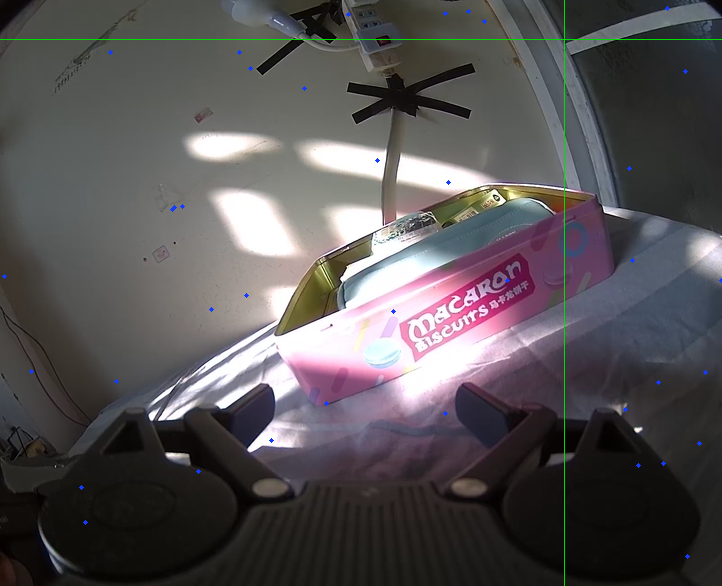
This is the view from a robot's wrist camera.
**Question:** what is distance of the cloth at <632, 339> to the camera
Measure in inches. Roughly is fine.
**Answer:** 7

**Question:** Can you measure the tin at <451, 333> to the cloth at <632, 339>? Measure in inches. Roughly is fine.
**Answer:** 5

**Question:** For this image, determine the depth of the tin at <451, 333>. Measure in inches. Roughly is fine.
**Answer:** 10

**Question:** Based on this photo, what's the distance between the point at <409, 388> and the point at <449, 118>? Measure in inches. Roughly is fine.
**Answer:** 18

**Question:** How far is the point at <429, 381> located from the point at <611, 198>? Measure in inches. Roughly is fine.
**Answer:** 21

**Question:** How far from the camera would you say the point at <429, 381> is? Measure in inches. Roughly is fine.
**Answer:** 10

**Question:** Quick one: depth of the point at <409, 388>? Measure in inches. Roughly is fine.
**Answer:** 10

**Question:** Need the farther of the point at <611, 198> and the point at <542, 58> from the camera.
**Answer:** point at <611, 198>

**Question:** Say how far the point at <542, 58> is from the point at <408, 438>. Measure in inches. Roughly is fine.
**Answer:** 25

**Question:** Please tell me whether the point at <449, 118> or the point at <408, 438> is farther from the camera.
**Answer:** point at <449, 118>

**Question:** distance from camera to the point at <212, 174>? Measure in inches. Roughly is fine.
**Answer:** 20

